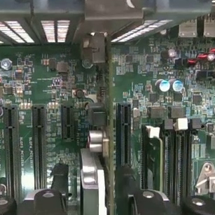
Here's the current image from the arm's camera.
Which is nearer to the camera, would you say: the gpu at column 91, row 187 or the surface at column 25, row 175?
The gpu at column 91, row 187.

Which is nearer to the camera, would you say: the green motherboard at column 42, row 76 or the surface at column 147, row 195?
The surface at column 147, row 195.

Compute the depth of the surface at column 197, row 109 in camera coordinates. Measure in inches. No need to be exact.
Approximately 9 in.

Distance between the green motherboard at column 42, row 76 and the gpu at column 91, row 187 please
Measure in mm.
Approximately 96 mm.

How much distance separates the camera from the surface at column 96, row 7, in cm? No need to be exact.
Approximately 9 cm.

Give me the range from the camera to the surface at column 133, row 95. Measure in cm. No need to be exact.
Approximately 21 cm.

